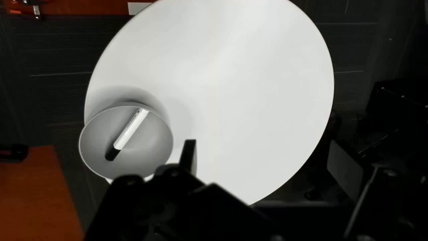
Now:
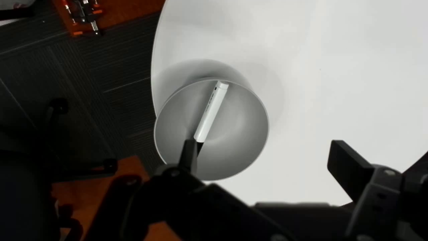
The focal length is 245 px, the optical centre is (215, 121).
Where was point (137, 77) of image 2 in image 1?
[71, 69]
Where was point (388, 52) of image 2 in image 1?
[266, 111]
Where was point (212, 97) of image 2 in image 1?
[134, 117]
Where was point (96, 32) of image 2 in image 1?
[37, 16]
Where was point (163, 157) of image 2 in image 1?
[83, 156]
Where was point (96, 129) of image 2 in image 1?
[11, 111]
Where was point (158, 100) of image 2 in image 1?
[89, 111]
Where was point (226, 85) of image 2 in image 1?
[147, 111]
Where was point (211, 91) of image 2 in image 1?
[134, 113]
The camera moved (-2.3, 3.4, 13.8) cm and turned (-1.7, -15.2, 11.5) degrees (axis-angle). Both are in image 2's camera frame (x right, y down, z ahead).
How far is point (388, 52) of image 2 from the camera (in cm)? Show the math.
In image 1: (266, 111)
Lens distortion: small
Corrected for the turn = (266, 111) rotated by (1.7, 15.2, -11.5) degrees = (335, 84)
Shift in x = 335 - 388 = -53 px
Pixels from centre = 335 - 215 = 120 px
Depth = (focal length * move right - pixels from centre * move ahead) / shift = (245 * (-2.3) - 120 * 13.8) / (-53) = (-563.5 - 1656) / (-53) = -2219.5 / (-53) = 41.9 cm
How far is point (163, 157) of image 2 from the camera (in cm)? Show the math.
In image 1: (83, 156)
Lens distortion: small
Corrected for the turn = (83, 156) rotated by (1.7, 15.2, -11.5) degrees = (166, 163)
Shift in y = 163 - 157 = 6 px, too small to triangulate
Depth by eye ~ 36.5 cm
